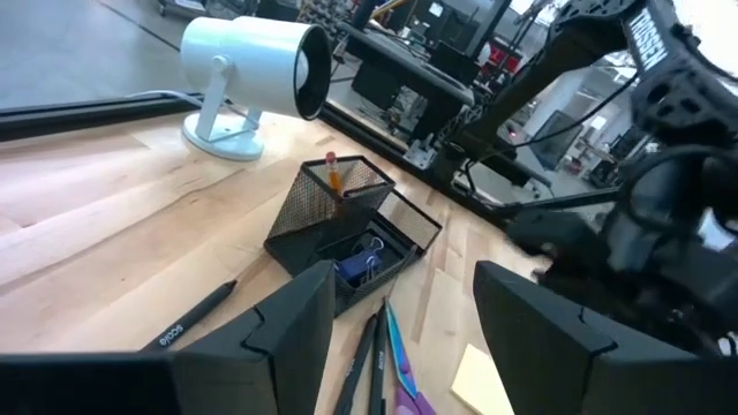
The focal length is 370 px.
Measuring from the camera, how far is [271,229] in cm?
36.5

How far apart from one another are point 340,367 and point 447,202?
1.566 feet

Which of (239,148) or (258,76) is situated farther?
(239,148)

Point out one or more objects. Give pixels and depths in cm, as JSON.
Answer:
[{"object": "pencil", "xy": [332, 176], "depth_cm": 35.0}]

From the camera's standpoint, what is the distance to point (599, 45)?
0.47 m

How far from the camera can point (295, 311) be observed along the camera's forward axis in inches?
2.84

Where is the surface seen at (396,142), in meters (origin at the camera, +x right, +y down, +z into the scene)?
(0.051, -0.148, 0.807)

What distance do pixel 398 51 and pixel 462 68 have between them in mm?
254

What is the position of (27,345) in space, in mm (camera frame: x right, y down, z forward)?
(-193, 75, 207)

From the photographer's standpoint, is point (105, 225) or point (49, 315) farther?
point (105, 225)

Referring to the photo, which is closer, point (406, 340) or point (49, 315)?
point (49, 315)

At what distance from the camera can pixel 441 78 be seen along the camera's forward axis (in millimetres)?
1036

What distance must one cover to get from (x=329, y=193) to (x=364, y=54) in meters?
0.89

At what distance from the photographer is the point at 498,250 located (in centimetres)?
64.5

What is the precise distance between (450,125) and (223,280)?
1.736 ft

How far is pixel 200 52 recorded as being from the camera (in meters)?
0.42

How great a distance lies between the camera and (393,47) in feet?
3.67

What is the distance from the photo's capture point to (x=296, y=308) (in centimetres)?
7.4
